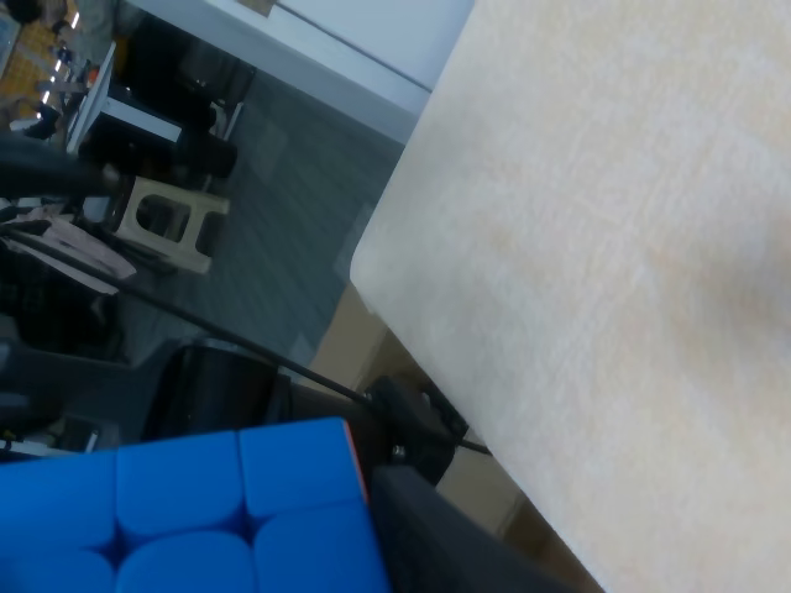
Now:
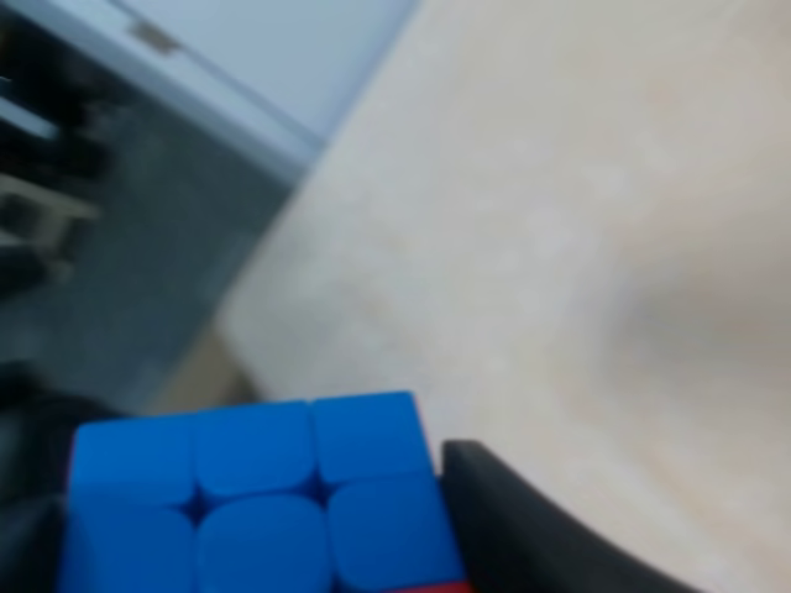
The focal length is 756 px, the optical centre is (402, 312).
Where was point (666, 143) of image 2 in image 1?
out of view
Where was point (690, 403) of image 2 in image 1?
out of view
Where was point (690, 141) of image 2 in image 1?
out of view
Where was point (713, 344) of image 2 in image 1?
out of view
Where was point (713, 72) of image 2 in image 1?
out of view
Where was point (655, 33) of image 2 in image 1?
out of view
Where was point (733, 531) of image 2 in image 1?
out of view
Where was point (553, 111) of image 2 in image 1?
out of view
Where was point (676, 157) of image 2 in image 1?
out of view
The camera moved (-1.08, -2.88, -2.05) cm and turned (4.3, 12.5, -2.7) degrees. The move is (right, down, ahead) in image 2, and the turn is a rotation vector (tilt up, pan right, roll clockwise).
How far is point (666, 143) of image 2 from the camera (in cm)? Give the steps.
Match in image 1: out of view, so can't triangulate
Depth ≈ 38.2 cm
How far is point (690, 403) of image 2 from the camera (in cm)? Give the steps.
Match in image 1: out of view, so can't triangulate
Depth ≈ 33.9 cm
